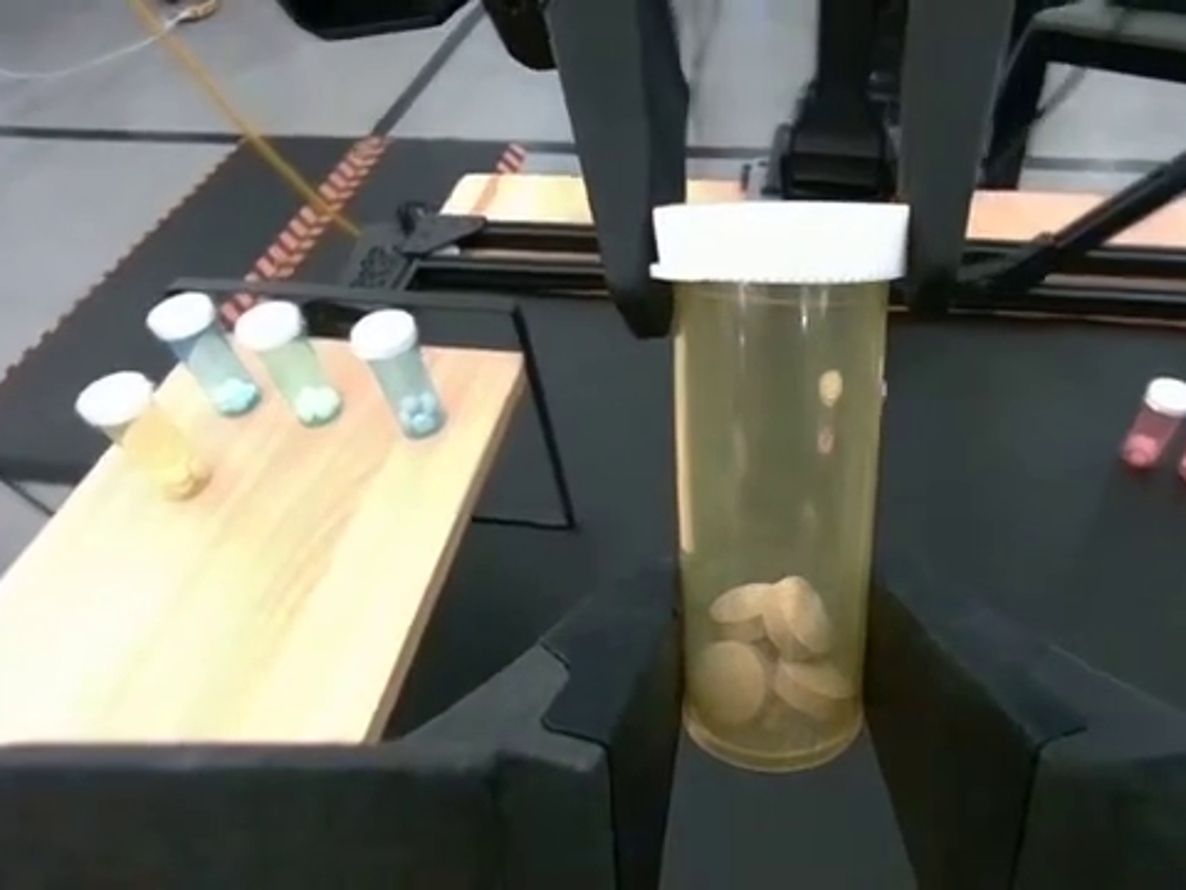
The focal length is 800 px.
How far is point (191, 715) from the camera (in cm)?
30.7
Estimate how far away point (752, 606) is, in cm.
9.0
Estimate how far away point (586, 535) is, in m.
0.528
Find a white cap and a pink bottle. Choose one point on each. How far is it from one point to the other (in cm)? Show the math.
White cap: pixel (757, 243), depth ~ 7.6 cm
Pink bottle: pixel (1169, 399), depth ~ 49.5 cm
Difference in the image plane ~ 29.0 cm
Depth difference = 49.5 - 7.6 = 41.9 cm
Distance = sqrt(difference in the image plane**2 + depth difference**2) = sqrt(29.0**2 + 41.9**2) = 51.0 cm
